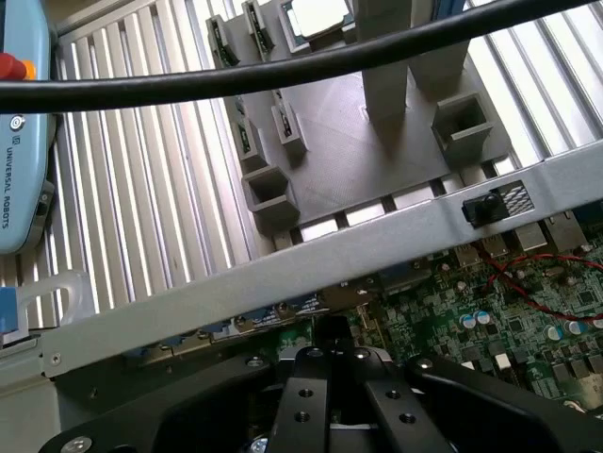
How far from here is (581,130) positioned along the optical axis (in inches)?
10.77

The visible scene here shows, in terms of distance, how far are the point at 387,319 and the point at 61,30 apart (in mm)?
476

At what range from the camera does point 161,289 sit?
13.02 inches

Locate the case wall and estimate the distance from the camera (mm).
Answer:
(282, 274), 124 mm

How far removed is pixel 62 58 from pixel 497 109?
45.7 centimetres

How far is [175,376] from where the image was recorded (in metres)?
0.22

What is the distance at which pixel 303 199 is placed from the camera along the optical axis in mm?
310

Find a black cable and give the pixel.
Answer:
(282, 71)

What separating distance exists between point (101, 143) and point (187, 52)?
0.424 ft

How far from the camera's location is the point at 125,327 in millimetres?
134

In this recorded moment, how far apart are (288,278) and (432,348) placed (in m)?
0.17

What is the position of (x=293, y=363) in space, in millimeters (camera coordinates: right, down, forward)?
(-2, 39, 110)

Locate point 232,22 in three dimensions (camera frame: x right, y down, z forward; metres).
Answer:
(-0.067, -0.204, 0.360)

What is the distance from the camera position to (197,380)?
9.6 centimetres

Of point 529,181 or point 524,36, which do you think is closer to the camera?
point 529,181

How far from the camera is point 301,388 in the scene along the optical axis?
0.09 m

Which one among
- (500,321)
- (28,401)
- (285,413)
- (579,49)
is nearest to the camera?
(285,413)

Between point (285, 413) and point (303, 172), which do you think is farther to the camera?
point (303, 172)

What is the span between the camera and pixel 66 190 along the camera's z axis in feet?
1.25
